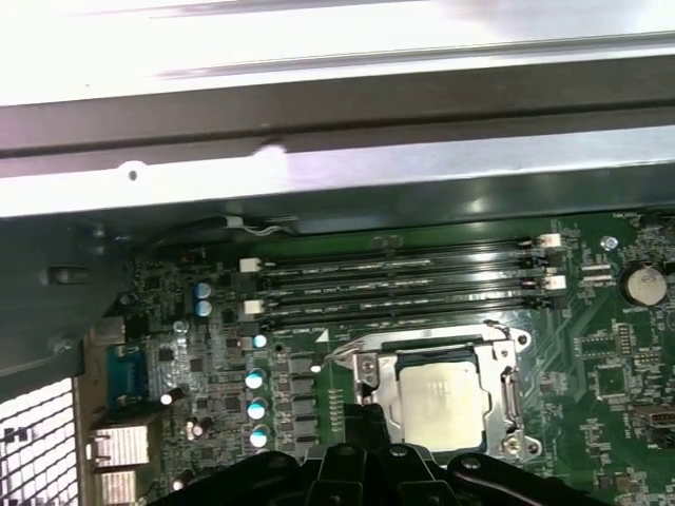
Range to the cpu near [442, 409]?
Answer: 20.6 cm
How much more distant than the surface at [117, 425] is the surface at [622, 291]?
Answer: 3.0 cm
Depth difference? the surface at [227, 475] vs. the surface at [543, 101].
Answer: 3.2 cm
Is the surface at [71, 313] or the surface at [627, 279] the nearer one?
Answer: the surface at [71, 313]
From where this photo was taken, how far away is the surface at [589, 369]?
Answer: 21.6 cm
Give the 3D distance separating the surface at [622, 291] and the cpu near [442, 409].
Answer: 11.4 cm
